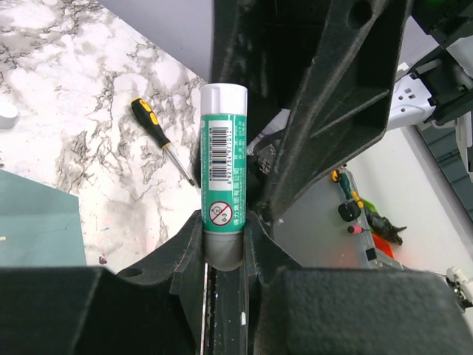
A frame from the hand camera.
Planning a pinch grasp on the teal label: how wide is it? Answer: 0.018 metres
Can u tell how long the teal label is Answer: 0.047 metres
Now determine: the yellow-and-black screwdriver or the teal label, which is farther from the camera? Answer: The yellow-and-black screwdriver
